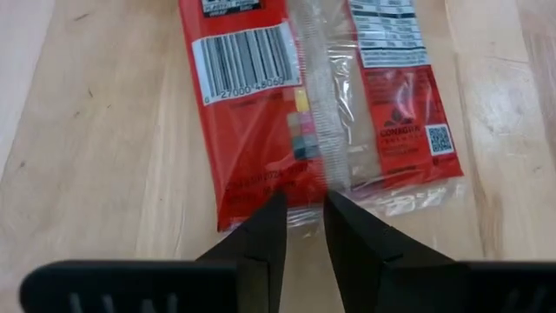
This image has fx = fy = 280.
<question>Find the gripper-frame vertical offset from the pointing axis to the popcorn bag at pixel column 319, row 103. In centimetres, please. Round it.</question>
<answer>4 centimetres up</answer>
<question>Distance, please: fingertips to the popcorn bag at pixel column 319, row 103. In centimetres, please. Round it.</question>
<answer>approx. 4 centimetres</answer>
